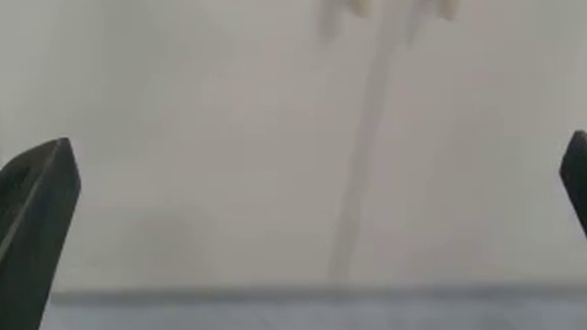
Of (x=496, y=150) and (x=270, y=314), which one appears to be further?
(x=270, y=314)

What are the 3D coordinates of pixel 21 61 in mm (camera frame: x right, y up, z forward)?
(-269, 102, 634)

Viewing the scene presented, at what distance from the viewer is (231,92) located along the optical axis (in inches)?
26.95

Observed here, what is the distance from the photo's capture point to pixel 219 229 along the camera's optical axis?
840 mm

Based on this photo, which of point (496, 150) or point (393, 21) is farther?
point (496, 150)

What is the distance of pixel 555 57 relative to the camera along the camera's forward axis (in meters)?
0.696

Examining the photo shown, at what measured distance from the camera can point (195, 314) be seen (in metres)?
1.028

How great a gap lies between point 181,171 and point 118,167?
7.2 cm

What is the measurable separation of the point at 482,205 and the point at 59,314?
2.157 ft

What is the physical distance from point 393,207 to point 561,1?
0.321m

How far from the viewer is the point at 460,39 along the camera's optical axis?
2.188ft

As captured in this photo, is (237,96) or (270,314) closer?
(237,96)

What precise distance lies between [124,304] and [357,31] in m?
0.616

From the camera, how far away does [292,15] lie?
62.7 centimetres

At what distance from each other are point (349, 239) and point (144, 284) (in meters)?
0.293

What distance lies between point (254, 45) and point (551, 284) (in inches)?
25.19

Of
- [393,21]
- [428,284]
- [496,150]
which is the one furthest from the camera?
[428,284]

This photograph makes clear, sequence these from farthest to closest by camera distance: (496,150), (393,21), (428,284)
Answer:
(428,284), (496,150), (393,21)

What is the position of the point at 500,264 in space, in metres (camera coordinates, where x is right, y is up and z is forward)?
(0.302, -0.145, 0.955)

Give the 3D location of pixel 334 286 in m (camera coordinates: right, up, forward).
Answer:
(0.060, -0.178, 0.956)

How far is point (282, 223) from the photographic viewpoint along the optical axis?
33.18 inches

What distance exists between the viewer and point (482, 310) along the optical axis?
1086 millimetres

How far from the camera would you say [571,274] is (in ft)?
3.249
